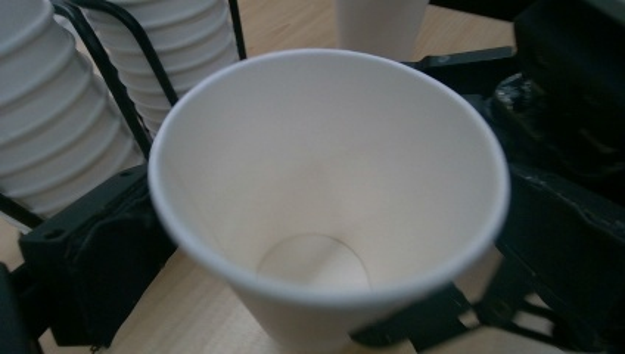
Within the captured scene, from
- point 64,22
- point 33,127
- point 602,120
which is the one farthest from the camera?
point 64,22

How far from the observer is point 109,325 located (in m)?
0.065

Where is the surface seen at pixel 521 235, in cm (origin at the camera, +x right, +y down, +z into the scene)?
(4.9, 1.4, 7.4)

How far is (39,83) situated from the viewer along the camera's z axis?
13.9 centimetres

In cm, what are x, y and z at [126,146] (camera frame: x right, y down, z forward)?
(-11.2, -1.8, 19.2)

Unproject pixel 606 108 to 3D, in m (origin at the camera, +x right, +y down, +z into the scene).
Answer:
(0.081, -0.019, 0.088)

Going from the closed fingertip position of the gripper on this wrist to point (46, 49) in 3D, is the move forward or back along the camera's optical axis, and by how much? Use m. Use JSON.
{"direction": "forward", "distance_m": 0.029}

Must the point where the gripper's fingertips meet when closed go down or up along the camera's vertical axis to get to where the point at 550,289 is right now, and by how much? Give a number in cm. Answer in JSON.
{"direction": "down", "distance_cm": 2.2}

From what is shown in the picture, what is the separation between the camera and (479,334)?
17.7cm

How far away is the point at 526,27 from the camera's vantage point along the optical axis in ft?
0.329

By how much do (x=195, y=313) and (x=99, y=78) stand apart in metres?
0.145

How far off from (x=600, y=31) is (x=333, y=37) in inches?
13.52

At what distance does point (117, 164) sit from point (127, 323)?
94mm

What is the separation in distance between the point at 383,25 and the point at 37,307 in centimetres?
25.8

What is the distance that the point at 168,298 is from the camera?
7.70 inches

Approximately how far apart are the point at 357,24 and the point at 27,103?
215 mm

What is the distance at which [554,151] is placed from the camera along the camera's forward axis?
0.106 m

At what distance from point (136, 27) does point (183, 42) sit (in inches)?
1.11

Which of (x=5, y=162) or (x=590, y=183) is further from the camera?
(x=5, y=162)

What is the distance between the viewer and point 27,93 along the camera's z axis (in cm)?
13.6

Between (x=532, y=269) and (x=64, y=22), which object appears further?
(x=64, y=22)

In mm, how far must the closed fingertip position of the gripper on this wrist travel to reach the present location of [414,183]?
25

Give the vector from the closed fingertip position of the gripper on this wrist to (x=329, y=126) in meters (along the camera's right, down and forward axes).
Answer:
(-0.004, -0.019, -0.003)

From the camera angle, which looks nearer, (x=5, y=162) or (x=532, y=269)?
(x=532, y=269)

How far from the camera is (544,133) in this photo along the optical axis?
110 millimetres

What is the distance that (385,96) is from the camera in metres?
0.098

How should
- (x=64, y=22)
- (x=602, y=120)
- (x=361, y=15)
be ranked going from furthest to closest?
1. (x=361, y=15)
2. (x=64, y=22)
3. (x=602, y=120)
